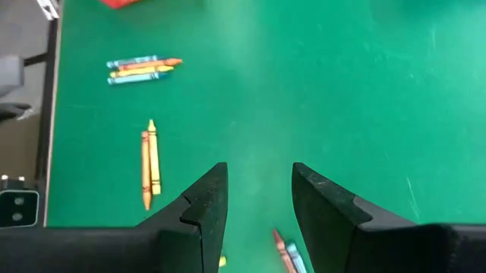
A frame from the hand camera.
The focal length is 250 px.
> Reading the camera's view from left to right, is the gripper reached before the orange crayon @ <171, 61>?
no
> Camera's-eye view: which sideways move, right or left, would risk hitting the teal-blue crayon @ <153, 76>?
left
